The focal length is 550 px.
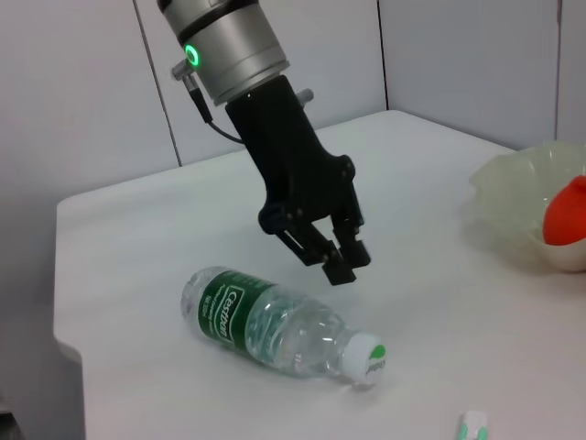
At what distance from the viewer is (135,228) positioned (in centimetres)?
72.0

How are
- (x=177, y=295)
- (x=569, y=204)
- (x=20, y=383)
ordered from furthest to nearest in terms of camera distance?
1. (x=20, y=383)
2. (x=177, y=295)
3. (x=569, y=204)

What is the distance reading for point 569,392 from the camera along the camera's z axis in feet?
1.203

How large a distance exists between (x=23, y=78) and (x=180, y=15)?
54.0cm

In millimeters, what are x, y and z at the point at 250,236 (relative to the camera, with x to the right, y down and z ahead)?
(-57, 18, 652)

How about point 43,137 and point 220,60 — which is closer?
point 220,60

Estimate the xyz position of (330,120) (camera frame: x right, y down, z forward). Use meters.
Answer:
(0.057, -0.185, 1.020)

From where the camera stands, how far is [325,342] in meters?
0.390

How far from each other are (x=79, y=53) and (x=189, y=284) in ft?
1.657

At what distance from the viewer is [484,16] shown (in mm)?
743

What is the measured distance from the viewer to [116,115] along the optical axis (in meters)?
0.860

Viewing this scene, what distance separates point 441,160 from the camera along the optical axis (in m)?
0.769

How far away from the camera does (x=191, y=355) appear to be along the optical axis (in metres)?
0.466

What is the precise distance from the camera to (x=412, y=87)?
3.155 ft

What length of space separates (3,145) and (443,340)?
691mm

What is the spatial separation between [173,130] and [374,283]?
0.515 metres

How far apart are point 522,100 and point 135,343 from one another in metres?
0.562

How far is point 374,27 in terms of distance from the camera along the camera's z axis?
0.989 m

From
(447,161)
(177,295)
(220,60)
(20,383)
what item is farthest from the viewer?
(20,383)

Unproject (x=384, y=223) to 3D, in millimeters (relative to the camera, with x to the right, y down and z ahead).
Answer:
(97, 2, 630)

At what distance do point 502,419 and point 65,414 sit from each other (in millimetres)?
885

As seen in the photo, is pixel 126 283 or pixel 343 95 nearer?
pixel 126 283
